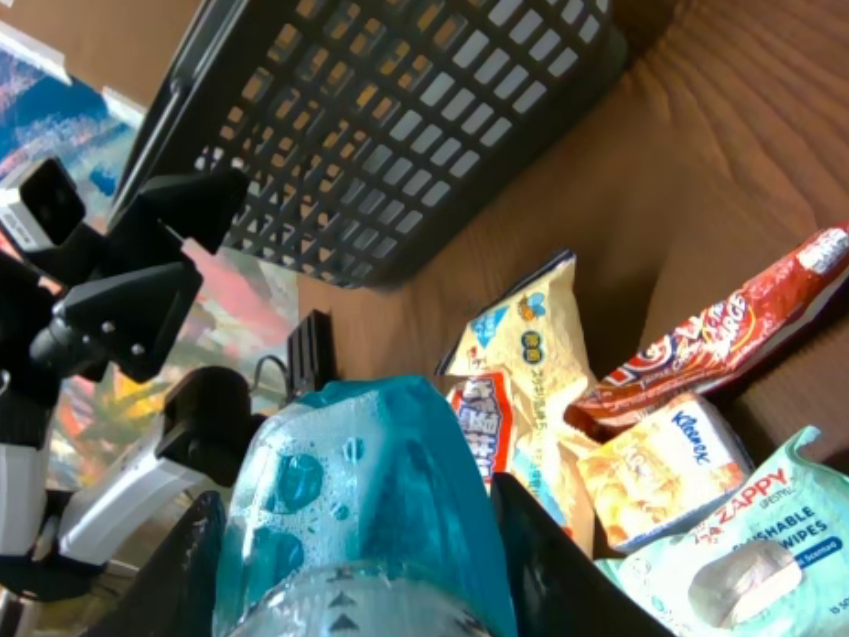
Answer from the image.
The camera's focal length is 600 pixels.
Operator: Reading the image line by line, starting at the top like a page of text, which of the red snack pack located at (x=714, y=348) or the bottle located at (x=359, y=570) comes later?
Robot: The bottle.
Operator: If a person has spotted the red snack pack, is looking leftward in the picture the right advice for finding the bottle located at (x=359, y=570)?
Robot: Yes.
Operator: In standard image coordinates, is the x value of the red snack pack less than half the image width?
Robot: No.
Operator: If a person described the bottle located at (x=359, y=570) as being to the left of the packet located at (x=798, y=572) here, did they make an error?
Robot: No.
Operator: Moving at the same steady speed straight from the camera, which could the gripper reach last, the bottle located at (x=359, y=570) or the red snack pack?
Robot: The red snack pack.
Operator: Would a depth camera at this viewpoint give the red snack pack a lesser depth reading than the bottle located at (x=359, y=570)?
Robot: No.
